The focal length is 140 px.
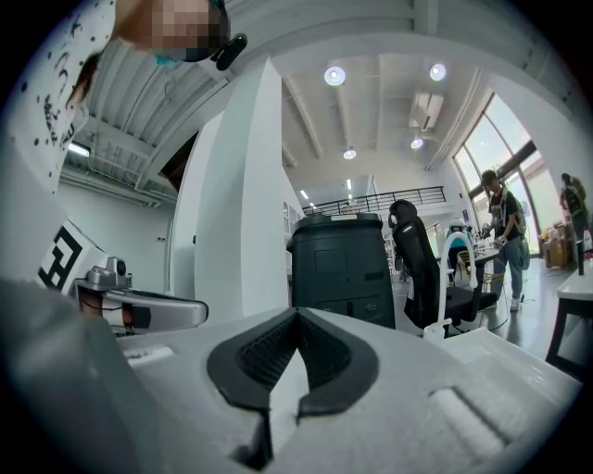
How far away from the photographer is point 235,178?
356 mm

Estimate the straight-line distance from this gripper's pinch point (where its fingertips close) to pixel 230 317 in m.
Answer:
0.282

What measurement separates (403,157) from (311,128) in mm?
4105

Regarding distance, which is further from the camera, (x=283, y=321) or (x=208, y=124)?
(x=208, y=124)

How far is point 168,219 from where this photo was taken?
2623 millimetres

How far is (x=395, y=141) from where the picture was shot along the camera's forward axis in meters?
4.396

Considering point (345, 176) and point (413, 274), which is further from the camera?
point (345, 176)

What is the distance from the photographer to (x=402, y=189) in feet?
15.770

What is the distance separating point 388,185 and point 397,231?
554.9 centimetres

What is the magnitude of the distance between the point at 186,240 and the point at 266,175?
959mm

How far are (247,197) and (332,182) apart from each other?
19.809 ft

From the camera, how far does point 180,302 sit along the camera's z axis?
105mm

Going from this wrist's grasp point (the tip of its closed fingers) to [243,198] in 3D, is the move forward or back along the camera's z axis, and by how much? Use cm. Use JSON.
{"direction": "forward", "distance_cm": 22.9}

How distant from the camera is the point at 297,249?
2.451 feet

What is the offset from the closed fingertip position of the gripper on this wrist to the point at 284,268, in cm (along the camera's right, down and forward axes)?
(-4.0, 5.8, 39.6)

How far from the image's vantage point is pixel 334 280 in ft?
2.150

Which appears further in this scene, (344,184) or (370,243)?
(344,184)

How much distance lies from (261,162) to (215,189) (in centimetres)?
17.6

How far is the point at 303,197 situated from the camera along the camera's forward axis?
253.66 inches

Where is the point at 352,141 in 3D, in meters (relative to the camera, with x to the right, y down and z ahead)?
(2.190, -3.880, 4.774)

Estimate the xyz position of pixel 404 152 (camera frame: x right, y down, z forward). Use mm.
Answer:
(4656, -3743, 4700)

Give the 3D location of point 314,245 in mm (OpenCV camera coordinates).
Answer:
(84, 41, 702)

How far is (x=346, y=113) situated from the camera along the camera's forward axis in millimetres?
3669

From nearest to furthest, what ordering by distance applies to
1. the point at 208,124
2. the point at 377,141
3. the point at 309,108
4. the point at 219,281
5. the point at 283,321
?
the point at 283,321 → the point at 219,281 → the point at 208,124 → the point at 309,108 → the point at 377,141

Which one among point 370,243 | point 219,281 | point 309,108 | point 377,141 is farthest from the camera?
point 377,141

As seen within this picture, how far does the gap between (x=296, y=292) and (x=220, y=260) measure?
0.484 meters

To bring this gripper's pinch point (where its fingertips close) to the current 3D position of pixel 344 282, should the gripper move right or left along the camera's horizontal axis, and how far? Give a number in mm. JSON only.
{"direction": "right", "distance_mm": 232}
